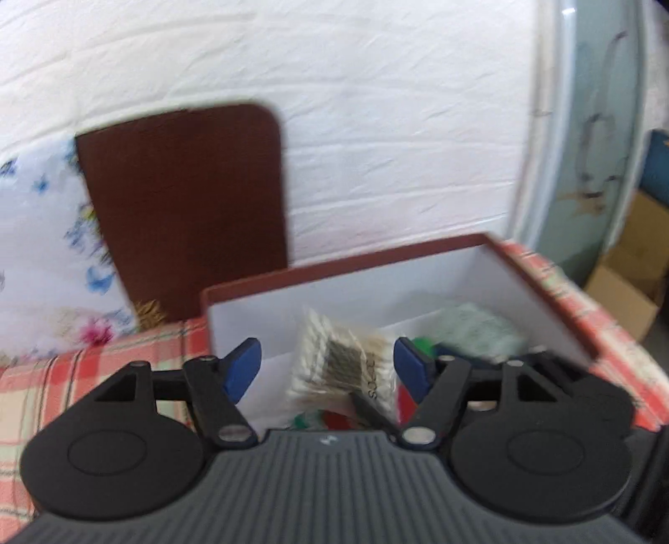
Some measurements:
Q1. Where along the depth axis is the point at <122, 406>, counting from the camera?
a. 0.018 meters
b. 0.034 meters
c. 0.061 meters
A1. c. 0.061 meters

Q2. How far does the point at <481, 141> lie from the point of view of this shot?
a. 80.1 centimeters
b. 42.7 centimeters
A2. b. 42.7 centimeters

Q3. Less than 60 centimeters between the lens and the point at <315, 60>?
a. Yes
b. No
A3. a. Yes

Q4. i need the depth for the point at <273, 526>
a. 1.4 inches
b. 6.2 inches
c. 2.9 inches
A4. a. 1.4 inches

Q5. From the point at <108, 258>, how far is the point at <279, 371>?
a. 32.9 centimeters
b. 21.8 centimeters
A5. b. 21.8 centimeters

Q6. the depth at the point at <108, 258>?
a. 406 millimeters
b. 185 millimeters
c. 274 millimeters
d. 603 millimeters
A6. c. 274 millimeters

